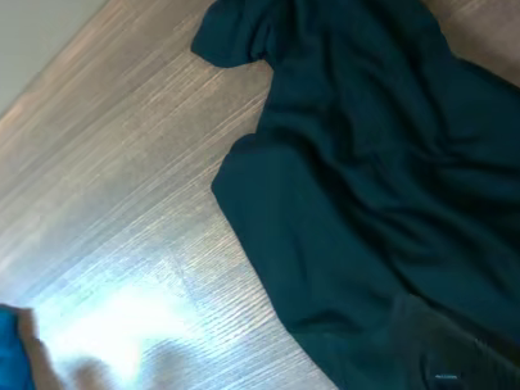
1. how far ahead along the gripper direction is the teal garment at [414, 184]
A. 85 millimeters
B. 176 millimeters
B.
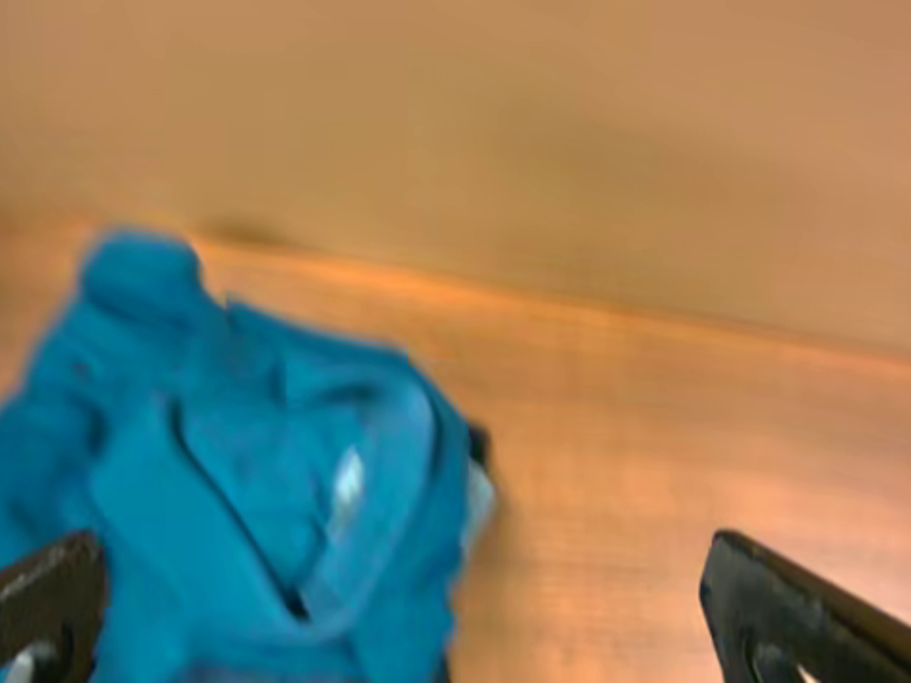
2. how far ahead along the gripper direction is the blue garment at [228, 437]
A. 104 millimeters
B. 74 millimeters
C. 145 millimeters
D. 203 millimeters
D.
